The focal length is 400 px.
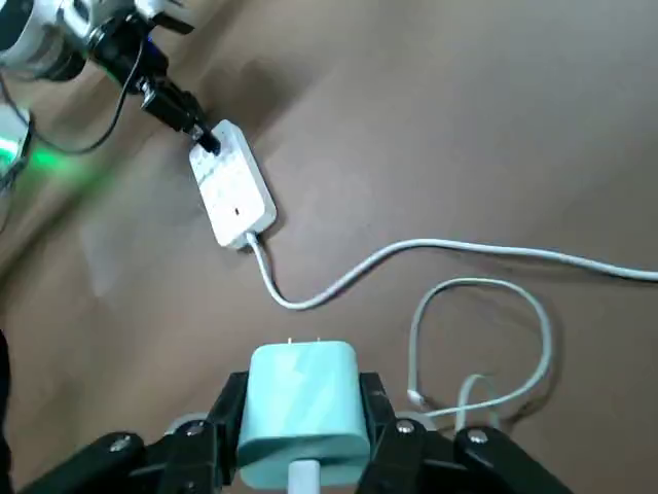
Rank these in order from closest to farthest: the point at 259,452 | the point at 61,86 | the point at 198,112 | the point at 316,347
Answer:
the point at 259,452, the point at 316,347, the point at 198,112, the point at 61,86

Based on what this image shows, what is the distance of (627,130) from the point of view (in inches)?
13.58

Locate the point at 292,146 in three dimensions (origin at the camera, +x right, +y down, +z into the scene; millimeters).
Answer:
(-51, -137, 536)

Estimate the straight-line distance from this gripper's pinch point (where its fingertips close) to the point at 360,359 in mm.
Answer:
281

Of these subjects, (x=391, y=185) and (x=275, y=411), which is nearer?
(x=275, y=411)

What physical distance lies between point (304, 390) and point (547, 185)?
33.5 centimetres

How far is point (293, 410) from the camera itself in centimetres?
12.3

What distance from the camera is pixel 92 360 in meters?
0.664

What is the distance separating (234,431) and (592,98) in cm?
41.2

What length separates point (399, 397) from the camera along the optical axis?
39.7 centimetres

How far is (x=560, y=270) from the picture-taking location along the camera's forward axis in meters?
0.349

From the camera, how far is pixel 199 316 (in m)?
0.558

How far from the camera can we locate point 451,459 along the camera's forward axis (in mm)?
100

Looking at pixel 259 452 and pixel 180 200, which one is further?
pixel 180 200

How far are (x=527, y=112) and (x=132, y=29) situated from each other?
47.6cm

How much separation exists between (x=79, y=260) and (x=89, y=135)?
274 mm

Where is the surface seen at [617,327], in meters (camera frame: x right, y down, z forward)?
(0.233, 0.064, 0.321)

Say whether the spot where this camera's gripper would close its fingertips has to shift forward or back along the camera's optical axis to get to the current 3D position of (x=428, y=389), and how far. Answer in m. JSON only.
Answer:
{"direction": "forward", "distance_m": 0.230}

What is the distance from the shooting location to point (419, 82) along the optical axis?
0.458 meters

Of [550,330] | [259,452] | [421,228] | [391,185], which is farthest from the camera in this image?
[391,185]

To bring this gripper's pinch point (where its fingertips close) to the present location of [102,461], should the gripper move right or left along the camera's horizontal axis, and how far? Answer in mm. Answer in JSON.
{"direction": "left", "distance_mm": 46}

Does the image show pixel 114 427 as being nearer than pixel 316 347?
No

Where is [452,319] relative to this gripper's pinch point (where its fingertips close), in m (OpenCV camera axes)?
(0.128, 0.014, 0.231)

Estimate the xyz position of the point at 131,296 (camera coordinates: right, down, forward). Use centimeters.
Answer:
(-32.5, 7.8, 64.6)

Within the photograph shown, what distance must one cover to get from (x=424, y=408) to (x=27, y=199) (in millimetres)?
987

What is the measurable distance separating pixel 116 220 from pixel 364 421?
0.713 metres

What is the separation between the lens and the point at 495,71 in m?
0.416
